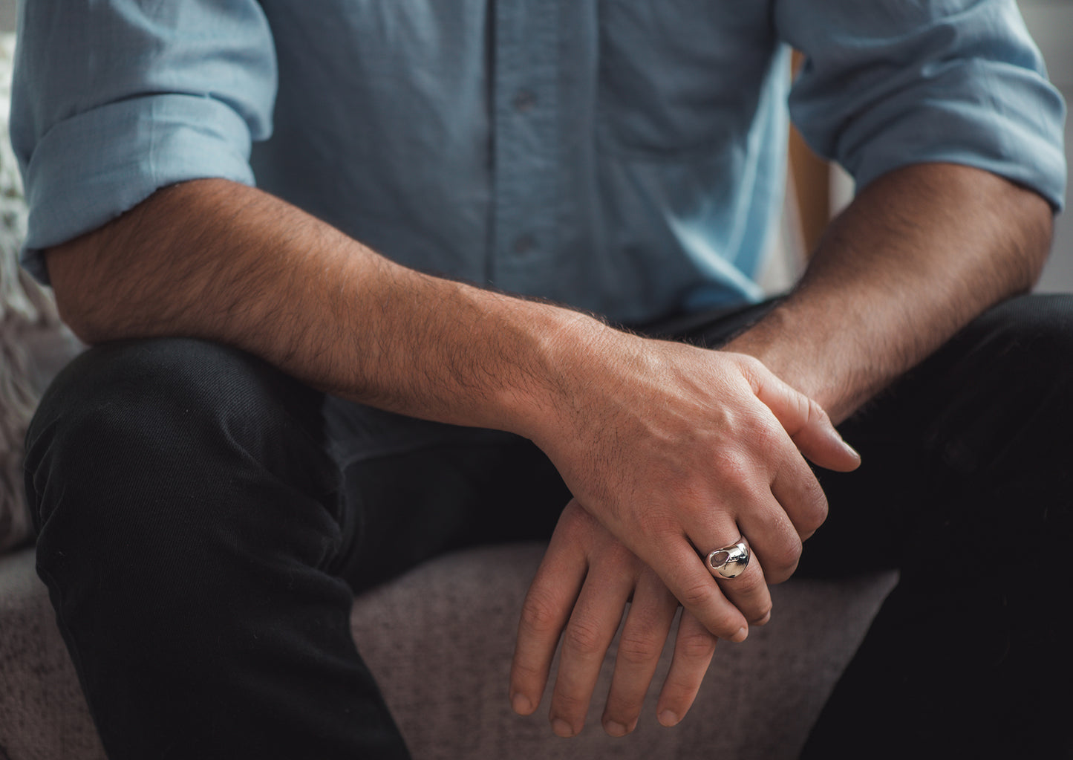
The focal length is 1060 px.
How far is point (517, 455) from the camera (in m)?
0.752
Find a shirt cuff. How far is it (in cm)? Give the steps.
Location: (125, 162)
Edges: (30, 207), (238, 115)
Size in the image = √((238 - 30)² + (207 - 115)²) = 227 px
Actual size ≈ 14.0 cm
Depth = focal length · actual size / size in the image = 1060 · 14.0 / 227 = 65.4 cm
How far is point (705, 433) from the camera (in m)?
0.561
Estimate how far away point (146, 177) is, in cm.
63.8
